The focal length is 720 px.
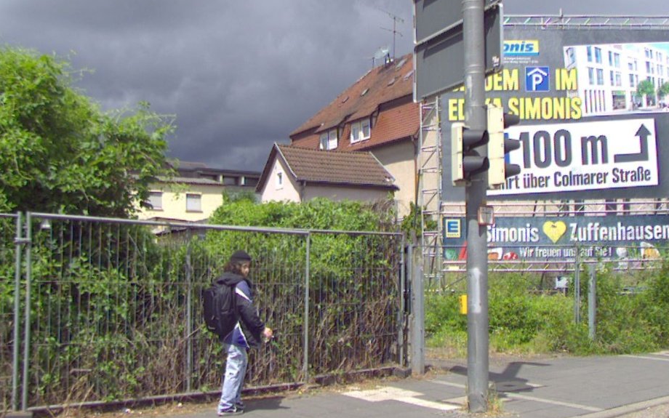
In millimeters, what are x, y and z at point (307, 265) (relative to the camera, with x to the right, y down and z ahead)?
(-337, 683, 8974)

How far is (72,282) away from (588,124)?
545 inches

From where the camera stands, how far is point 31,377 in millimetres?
6888

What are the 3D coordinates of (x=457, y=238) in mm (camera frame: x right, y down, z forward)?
(2904, 689, 17472)

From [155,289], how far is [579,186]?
12753mm

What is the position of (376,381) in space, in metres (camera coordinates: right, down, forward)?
(0.54, 2.17, 9.34)

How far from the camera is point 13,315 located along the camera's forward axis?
6.81 m

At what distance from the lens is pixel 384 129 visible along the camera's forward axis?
39.6 m

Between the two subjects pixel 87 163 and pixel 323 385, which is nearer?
pixel 87 163

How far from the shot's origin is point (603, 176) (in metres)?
17.8

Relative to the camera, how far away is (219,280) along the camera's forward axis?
23.8 feet

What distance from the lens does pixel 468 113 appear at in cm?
784

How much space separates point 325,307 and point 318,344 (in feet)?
1.73

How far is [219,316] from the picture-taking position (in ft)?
23.4

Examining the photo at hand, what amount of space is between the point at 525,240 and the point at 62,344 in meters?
12.7

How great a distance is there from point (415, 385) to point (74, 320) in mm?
4283

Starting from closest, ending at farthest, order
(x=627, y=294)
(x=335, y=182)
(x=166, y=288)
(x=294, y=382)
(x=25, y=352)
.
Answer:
1. (x=25, y=352)
2. (x=166, y=288)
3. (x=294, y=382)
4. (x=627, y=294)
5. (x=335, y=182)

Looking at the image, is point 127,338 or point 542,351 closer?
point 127,338

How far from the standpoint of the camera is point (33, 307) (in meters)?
6.90

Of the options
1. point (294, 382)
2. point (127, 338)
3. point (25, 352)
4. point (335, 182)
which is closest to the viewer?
point (25, 352)

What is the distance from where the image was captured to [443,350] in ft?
42.6

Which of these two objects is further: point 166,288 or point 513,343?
point 513,343

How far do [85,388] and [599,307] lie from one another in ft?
32.9
